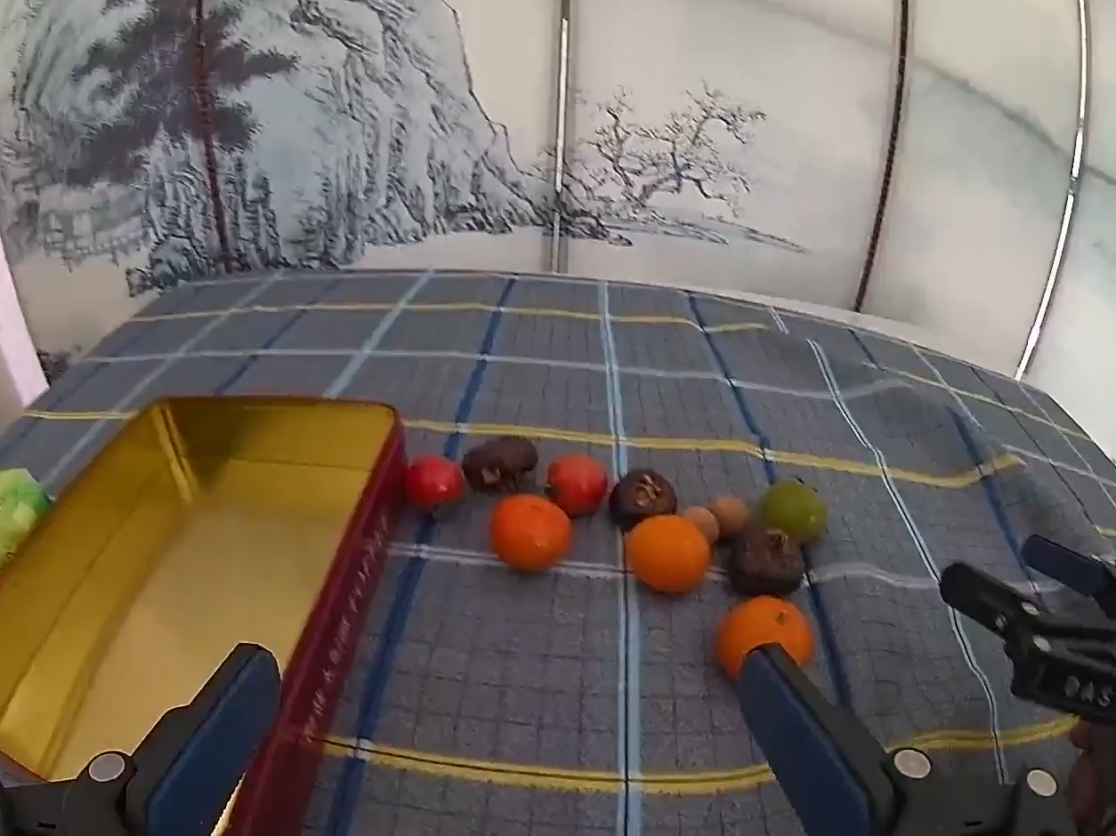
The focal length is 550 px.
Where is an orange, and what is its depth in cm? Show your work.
Pixel: (669, 553)
Endpoints: (639, 524), (697, 582)
Size in pixels = √((697 - 639)² + (582 - 524)²) = 82 px
Actual size ≈ 4.4 cm
Depth = focal length × actual size / size in pixels = 550 × 4.4 / 82 = 29.5 cm
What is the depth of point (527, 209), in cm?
68.4
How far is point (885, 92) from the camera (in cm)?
50.6
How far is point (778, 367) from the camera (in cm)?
54.4
